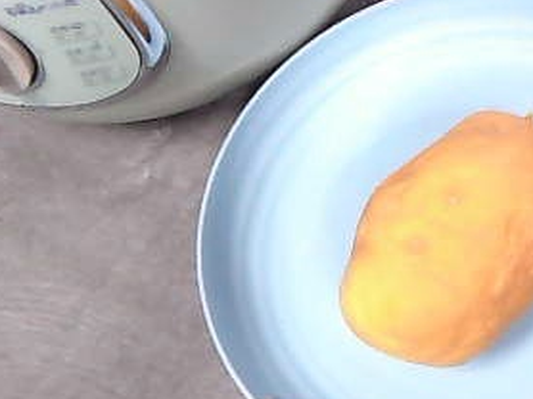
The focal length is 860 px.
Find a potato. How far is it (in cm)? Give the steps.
Location: (461, 240)
Edge pixels: (394, 174), (528, 308)
Size in pixels = √((528 − 394)² + (308 − 174)²) = 190 px
True size ≈ 6.1 cm
Distance = focal length × true size / size in pixels = 860 × 6.1 / 190 = 27.6 cm
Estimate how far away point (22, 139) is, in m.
0.41
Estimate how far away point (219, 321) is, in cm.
32.0
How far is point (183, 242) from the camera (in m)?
0.36
